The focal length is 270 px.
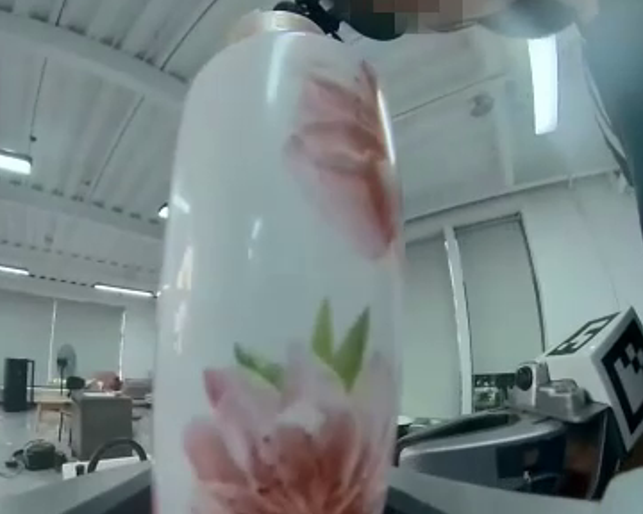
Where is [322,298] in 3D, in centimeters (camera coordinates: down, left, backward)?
(0.8, 0.0, -5.3)

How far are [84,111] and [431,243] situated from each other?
3.851 meters

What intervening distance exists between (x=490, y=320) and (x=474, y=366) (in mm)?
560

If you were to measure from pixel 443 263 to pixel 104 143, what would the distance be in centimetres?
384.1

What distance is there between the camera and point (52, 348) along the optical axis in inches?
130.95

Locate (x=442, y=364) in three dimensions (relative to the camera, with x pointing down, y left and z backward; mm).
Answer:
(1248, -1550, -3205)

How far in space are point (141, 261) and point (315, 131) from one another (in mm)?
5111

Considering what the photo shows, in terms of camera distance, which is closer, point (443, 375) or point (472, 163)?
point (472, 163)

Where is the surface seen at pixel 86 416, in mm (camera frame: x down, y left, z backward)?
(1219, 1851, -1372)

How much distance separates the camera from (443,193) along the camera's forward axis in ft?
10.786

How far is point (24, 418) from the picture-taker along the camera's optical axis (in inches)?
82.60

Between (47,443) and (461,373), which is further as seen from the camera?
(461,373)

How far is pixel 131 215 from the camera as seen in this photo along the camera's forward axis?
2.880 metres

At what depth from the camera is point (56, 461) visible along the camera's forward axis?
1.199 m

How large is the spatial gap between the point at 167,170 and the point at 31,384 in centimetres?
492.0

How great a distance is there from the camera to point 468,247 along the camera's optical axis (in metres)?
3.358

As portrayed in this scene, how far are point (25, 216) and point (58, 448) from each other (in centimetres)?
298.7

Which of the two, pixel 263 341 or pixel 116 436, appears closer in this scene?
pixel 263 341

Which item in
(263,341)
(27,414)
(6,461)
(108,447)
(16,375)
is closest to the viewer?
(263,341)

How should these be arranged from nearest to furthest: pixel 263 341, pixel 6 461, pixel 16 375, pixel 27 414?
pixel 263 341, pixel 6 461, pixel 27 414, pixel 16 375

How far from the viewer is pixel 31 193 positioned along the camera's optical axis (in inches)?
74.60

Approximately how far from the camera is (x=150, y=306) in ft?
15.620

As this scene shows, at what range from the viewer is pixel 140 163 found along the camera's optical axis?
7.304ft
